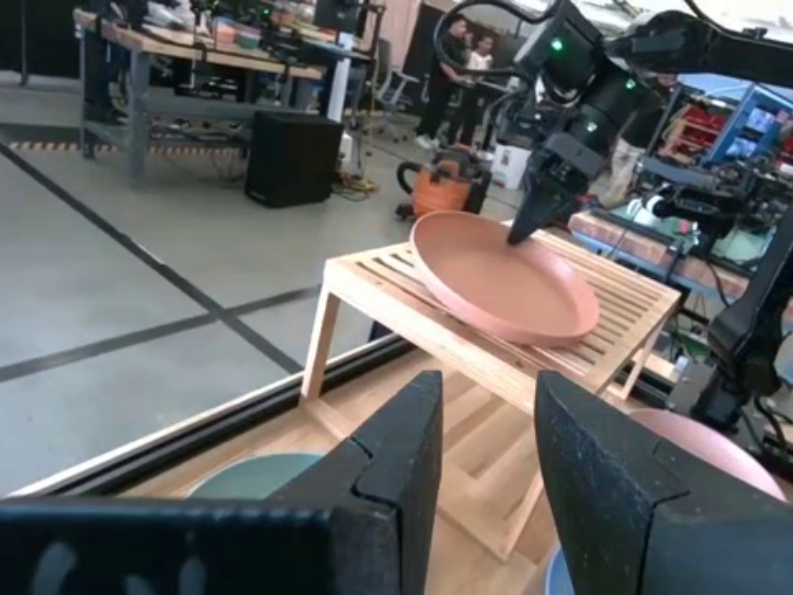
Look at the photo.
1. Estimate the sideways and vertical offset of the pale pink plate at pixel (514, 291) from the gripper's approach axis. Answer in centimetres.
5.3 centimetres right; 10.9 centimetres down
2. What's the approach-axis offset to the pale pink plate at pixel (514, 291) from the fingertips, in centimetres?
about 38.6 centimetres
